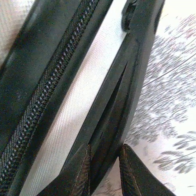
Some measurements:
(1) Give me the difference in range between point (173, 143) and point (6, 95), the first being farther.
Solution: 3.9 cm
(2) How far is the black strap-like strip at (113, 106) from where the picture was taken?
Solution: 9.0 cm
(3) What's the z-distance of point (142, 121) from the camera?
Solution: 14.6 cm
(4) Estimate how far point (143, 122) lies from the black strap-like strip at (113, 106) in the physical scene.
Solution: 6.6 cm
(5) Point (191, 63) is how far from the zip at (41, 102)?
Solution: 12.4 cm
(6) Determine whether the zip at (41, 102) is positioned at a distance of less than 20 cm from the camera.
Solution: Yes
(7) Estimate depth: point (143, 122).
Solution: 14.5 cm
